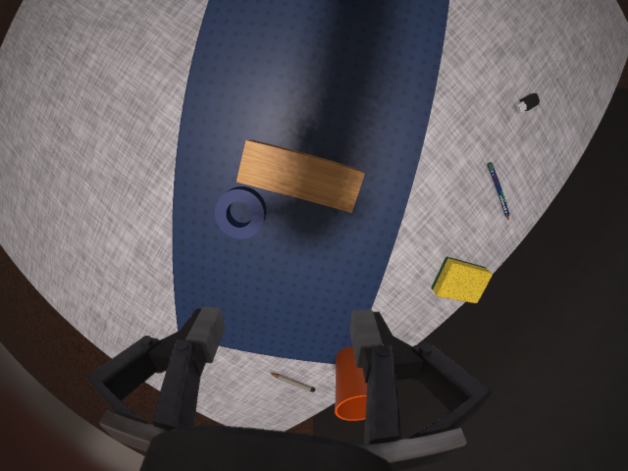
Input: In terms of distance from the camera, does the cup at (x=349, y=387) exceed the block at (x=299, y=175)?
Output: Yes.
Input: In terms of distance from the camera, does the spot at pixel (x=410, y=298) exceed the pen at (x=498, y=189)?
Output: Yes.
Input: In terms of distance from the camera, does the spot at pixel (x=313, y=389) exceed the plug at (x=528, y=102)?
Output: Yes.
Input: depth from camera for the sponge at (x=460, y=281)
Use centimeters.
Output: Close to 34.5 centimeters.
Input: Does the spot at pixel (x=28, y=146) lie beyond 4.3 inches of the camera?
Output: Yes.
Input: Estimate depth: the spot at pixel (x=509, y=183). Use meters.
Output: 0.319 meters or so.
